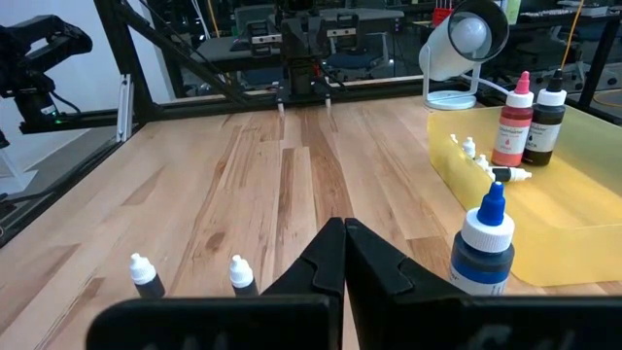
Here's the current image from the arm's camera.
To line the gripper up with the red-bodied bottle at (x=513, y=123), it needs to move 23.8 centimetres right.
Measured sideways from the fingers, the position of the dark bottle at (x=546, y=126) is 27.9 centimetres right.
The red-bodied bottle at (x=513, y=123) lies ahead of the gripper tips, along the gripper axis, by 29.2 centimetres.
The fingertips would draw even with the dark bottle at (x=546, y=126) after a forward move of 29.0 centimetres.
